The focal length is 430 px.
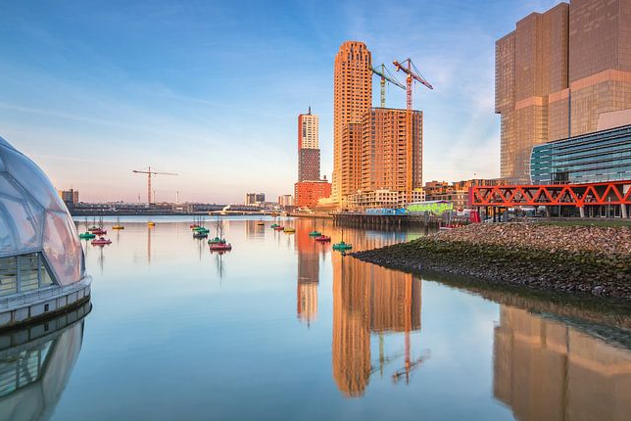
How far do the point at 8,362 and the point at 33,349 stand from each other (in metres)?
1.38

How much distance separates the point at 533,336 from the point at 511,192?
42.5 m

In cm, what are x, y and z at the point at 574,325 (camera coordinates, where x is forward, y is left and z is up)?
(1820, -1139, -507)

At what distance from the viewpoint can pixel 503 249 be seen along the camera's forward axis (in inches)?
1418

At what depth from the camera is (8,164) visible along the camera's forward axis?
724 inches

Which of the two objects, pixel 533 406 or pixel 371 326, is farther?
pixel 371 326

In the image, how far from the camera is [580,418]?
33.1ft

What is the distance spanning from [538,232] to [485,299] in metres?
17.3

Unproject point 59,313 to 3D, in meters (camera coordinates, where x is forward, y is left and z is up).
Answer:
(19.39, 11.15, -4.54)

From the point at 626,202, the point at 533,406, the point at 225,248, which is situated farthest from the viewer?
the point at 225,248

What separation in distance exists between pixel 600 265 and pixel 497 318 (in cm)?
1139

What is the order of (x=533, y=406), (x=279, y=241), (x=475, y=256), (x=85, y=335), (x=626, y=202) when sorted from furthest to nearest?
(x=279, y=241)
(x=626, y=202)
(x=475, y=256)
(x=85, y=335)
(x=533, y=406)

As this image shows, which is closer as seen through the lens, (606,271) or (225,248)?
(606,271)

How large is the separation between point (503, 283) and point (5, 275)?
27.7m

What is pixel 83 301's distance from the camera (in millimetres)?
22346

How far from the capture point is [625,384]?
1197 cm

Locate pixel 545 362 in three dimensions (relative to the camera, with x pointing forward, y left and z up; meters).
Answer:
(14.09, -7.80, -5.18)

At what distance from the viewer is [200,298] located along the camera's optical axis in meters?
27.8

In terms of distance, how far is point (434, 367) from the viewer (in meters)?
14.5

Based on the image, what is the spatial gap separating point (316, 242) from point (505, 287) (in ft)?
160

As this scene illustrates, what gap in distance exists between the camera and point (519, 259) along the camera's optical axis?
32179 mm

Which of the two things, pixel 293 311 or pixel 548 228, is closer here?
pixel 293 311

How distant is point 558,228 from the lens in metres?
37.8
